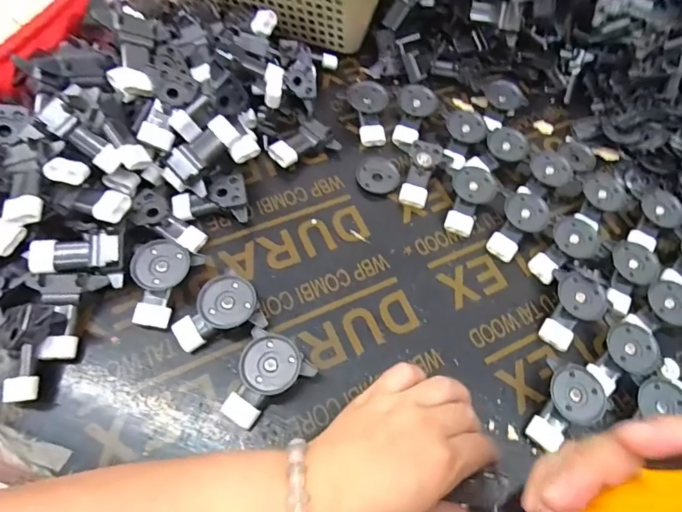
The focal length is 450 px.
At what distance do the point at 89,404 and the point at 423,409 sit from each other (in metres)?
0.24

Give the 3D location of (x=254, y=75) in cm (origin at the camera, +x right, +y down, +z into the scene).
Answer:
(-8.5, -17.9, 45.0)

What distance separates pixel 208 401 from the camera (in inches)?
13.67

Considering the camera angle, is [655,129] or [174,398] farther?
[655,129]

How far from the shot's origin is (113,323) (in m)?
0.37

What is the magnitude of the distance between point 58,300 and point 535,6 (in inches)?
21.70

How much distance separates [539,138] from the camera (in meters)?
0.50

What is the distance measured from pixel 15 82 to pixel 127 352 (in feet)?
0.83

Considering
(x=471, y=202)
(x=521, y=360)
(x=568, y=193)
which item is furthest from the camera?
(x=568, y=193)

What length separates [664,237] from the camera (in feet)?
1.43

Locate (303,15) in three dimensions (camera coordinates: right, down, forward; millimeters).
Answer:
(-40, -266, 498)

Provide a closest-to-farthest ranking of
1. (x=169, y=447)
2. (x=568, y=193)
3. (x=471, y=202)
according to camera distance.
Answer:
(x=169, y=447), (x=471, y=202), (x=568, y=193)

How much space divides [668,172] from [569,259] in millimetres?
188

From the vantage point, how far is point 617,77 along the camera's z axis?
48.5 centimetres

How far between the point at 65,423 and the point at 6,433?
0.112ft

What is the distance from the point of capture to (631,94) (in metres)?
0.49

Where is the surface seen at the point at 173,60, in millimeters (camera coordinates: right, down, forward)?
(-152, -178, 420)

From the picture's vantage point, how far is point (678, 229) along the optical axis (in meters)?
0.42

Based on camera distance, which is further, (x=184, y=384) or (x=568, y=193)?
(x=568, y=193)

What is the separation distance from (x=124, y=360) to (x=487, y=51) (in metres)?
0.52

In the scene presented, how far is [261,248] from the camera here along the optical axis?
0.41 metres

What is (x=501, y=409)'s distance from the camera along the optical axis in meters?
0.35

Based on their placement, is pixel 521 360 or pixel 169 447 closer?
pixel 169 447
